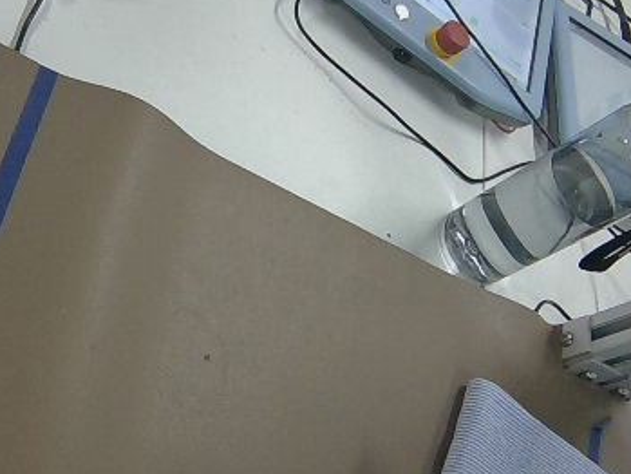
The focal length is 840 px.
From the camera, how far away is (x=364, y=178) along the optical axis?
2.250ft

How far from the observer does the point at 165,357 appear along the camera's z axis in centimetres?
39.5

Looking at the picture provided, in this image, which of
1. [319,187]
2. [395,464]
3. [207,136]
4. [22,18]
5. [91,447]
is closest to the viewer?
[91,447]

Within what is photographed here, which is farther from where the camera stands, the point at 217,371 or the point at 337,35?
the point at 337,35

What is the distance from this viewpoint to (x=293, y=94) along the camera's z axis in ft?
2.214

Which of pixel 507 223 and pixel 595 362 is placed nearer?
pixel 595 362

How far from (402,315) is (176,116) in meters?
0.219

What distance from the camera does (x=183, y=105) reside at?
0.600 metres

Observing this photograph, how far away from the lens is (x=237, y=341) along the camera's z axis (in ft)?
1.391

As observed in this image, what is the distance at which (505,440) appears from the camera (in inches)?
19.43

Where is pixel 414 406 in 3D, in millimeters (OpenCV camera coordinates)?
(55, 95, 482)

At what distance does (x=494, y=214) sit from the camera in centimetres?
68.1

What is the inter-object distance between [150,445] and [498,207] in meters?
0.392

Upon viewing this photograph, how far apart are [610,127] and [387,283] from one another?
212 mm

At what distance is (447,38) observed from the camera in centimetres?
74.9

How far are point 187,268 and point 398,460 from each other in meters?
0.155

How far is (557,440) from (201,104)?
1.076ft

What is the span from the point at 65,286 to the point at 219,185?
0.368ft

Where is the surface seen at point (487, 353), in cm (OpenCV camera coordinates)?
(10.5, 7.2, 53.4)

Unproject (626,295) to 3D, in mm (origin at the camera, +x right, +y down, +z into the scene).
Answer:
(297, 56, 845)

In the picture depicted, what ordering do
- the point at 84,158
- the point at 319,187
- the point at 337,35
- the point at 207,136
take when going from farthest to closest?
the point at 337,35 > the point at 319,187 > the point at 207,136 > the point at 84,158

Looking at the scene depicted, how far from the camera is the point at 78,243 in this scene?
38.9cm

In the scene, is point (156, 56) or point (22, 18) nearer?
point (22, 18)
